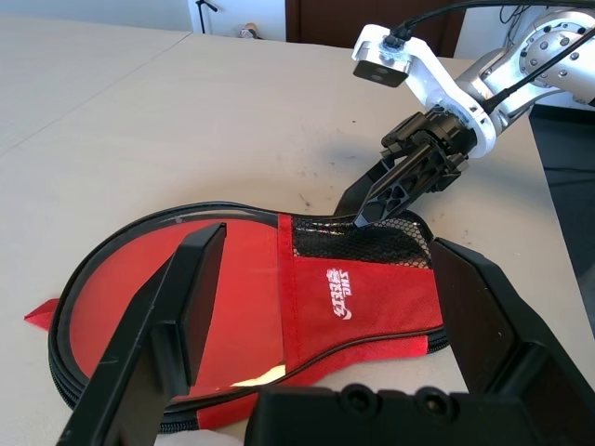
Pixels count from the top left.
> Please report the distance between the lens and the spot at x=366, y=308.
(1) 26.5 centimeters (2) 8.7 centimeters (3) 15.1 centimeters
(1)
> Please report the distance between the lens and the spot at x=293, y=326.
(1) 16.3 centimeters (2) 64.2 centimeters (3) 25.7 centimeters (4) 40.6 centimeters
(3)
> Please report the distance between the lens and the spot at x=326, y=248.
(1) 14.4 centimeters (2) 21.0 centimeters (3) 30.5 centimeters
(3)
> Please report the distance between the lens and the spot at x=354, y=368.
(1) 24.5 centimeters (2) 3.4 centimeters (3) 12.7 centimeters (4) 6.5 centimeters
(1)
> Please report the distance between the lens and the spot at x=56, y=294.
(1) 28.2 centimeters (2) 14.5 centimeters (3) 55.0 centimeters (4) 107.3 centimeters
(1)
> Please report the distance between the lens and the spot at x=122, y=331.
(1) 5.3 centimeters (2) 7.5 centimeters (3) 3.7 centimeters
(2)
